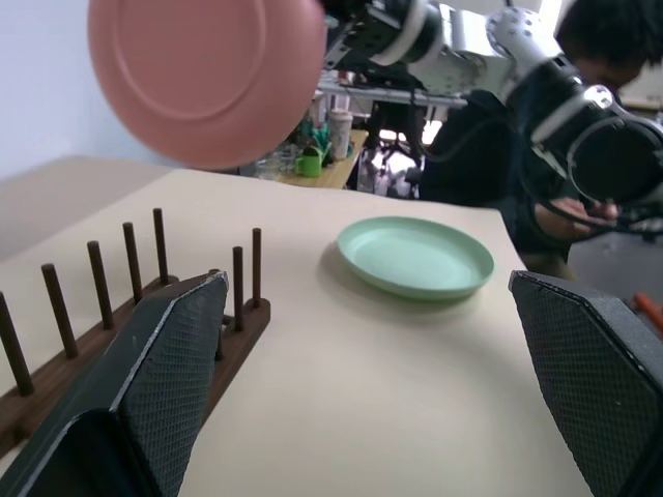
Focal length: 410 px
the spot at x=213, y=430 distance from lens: 28.2 centimetres
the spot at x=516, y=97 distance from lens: 35.0 centimetres
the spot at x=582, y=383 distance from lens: 7.3 centimetres
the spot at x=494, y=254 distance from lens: 54.3 centimetres
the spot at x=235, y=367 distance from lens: 32.8 centimetres
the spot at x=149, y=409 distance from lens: 6.3 centimetres
